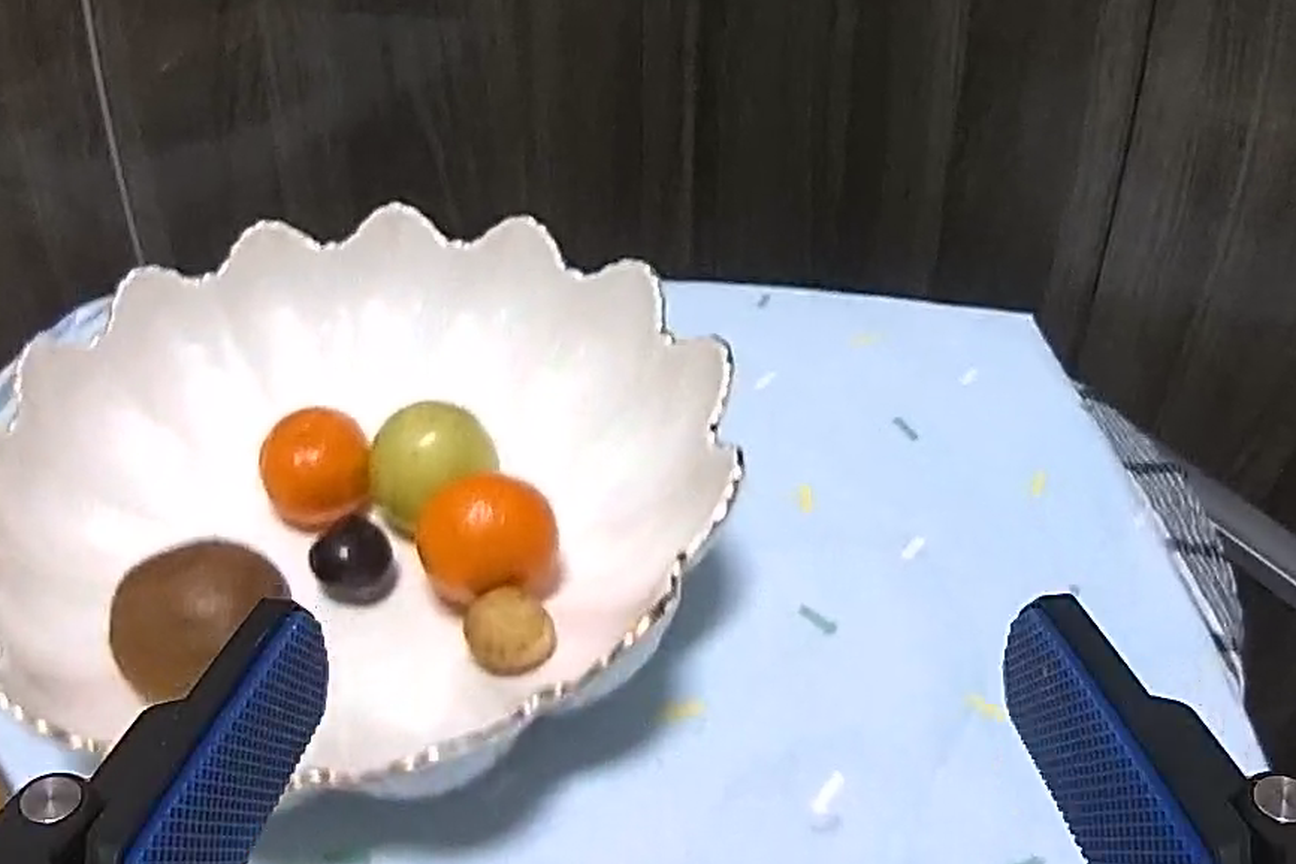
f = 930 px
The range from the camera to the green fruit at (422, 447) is 30.8 cm.
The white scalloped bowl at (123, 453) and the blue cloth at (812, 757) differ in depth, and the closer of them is the blue cloth.
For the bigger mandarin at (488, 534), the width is 4.5 cm.
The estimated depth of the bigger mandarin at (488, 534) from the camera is 27.8 cm.
